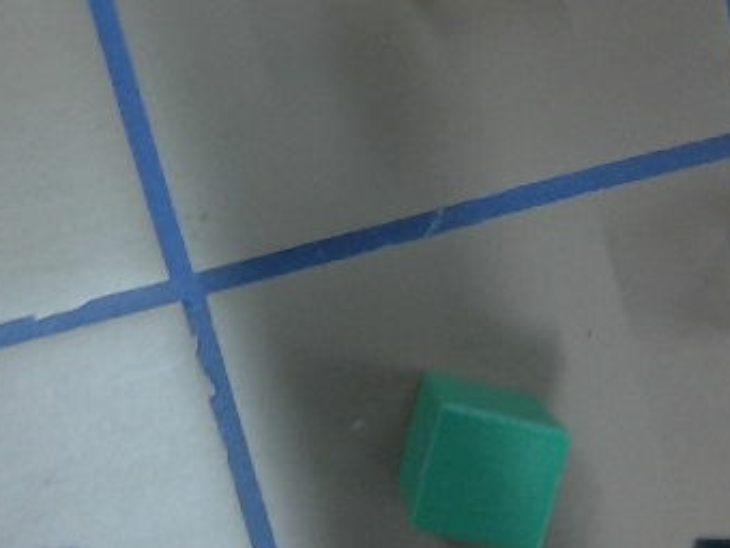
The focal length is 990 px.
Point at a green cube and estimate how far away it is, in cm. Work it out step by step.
Position in the image: (484, 458)
Endpoints: (405, 446), (558, 482)
Apparent span = √((558 - 405)² + (482 - 446)²) = 157 px
True span ≈ 5.9 cm
Depth = focal length × true span / apparent span = 990 × 5.9 / 157 = 37.2 cm
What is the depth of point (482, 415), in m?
0.361
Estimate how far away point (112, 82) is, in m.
0.395
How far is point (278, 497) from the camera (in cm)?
41.3
